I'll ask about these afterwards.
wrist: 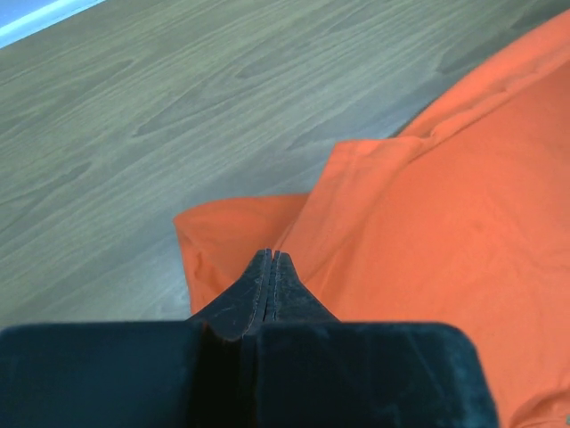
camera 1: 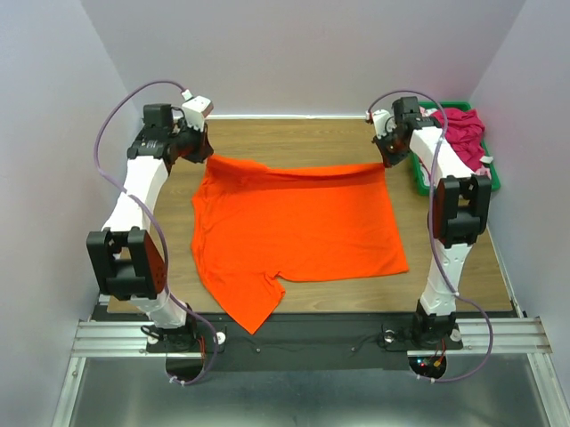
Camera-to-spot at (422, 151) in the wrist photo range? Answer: Roughly 369mm.
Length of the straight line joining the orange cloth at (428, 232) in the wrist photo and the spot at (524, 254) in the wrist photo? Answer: ~109mm
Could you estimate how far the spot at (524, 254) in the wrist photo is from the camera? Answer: Close to 369mm.
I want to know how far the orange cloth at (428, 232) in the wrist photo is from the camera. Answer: It's 364mm away.
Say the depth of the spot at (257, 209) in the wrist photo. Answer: 351mm, roughly.
